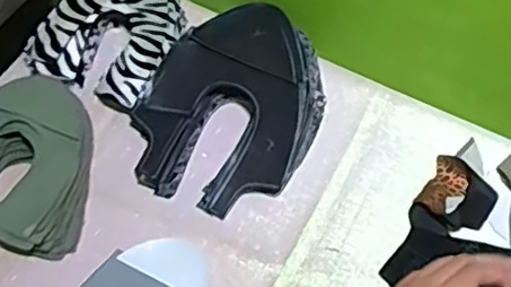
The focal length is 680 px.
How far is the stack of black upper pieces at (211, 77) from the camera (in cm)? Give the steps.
Edges: (223, 12), (223, 218)
True size ~ 24.0 cm
Size in pixels = 218 - 12 = 206 px
Depth = focal length * true size / size in pixels = 680 * 24.0 / 206 = 79.2 cm
